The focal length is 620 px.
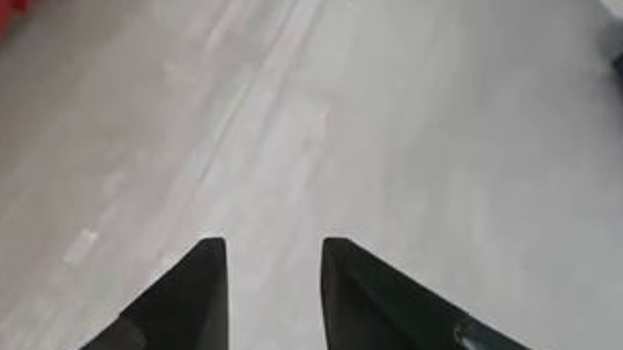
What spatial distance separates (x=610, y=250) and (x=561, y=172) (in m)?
0.054

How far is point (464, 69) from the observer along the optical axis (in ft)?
1.427

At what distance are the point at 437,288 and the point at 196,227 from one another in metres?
0.124

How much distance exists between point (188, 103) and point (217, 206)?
0.240 ft

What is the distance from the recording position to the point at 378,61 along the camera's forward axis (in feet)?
1.373

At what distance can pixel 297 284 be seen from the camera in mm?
301

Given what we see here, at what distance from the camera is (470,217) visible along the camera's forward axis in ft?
1.165

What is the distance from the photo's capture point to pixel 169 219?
0.304 m

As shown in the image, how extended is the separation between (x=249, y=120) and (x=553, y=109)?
20.6cm

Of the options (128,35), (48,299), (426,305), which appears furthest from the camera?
(128,35)

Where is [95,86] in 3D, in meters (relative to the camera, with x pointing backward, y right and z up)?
(-0.345, -0.126, 0.052)

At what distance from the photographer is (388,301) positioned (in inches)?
3.22

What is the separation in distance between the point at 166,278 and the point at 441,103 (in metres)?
0.342

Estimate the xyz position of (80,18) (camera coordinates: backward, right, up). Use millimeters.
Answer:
(-377, -148, 101)

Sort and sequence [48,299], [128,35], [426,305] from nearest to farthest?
[426,305] < [48,299] < [128,35]

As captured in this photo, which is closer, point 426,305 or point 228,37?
point 426,305

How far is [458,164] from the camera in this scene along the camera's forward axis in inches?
14.89

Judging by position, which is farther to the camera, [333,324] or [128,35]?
[128,35]

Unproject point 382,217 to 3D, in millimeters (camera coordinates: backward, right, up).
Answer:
(-339, 36, -23)

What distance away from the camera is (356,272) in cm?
9.2

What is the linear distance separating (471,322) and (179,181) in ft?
0.847

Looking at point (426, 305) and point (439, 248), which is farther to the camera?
point (439, 248)

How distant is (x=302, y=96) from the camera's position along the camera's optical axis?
38.2 centimetres
